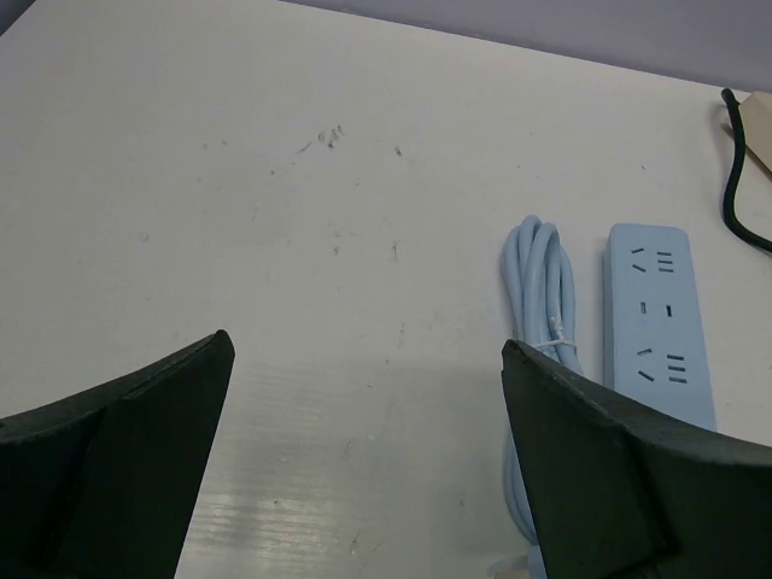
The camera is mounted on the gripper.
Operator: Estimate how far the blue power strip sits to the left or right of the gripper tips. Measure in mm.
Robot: I'd say 144mm to the right.
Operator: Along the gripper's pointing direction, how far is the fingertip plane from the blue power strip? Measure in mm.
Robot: Around 54mm forward.
